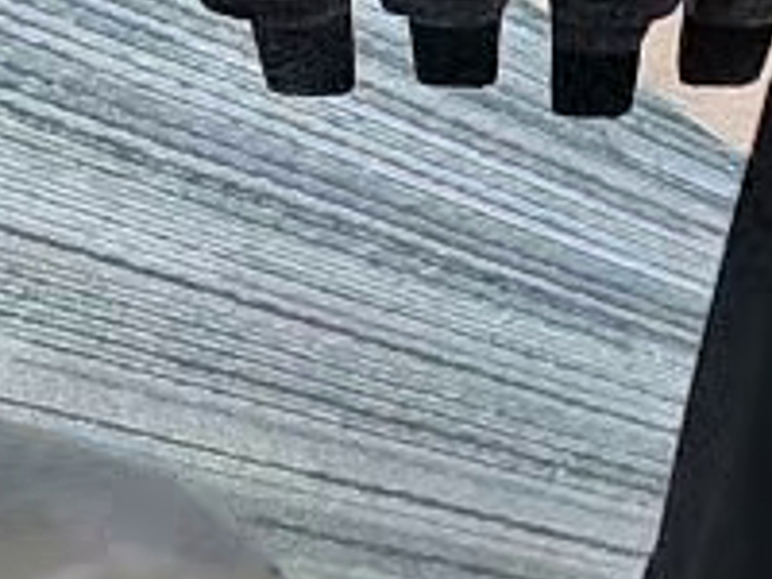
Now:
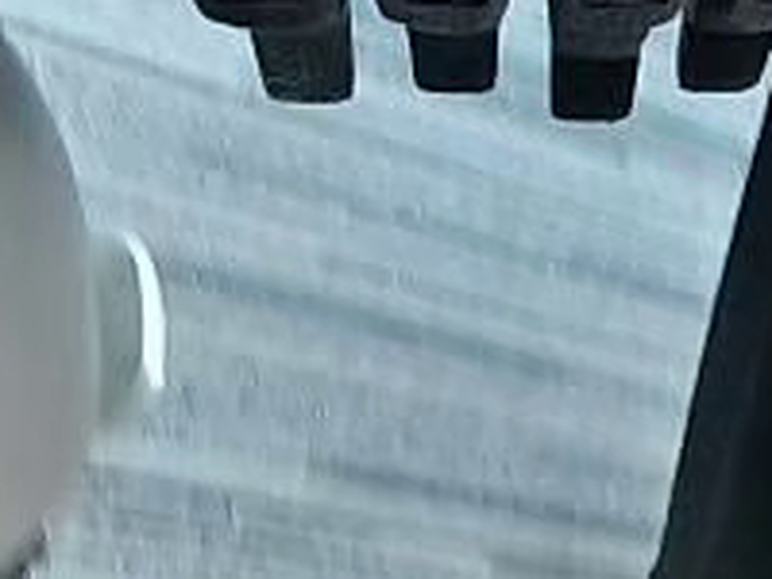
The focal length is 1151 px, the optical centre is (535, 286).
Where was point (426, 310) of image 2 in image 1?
[422, 529]
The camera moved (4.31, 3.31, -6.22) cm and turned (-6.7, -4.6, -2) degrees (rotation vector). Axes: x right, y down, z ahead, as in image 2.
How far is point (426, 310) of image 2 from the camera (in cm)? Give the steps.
Match in image 1: (422, 529)
Lens distortion: small
With the camera's turn undone = (422, 529) rotated by (6.7, 4.6, 2) degrees = (510, 388)
Shift in x = 510 - 426 = 84 px
Pixels from centre = 510 - 535 = -25 px
Depth = (focal length * move right - pixels from centre * move ahead) / shift = (1151 * 4.31 - (-25) * (-6.22)) / 84 = (4960.81 - 155.5) / 84 = 4805.31 / 84 = 57.2 cm
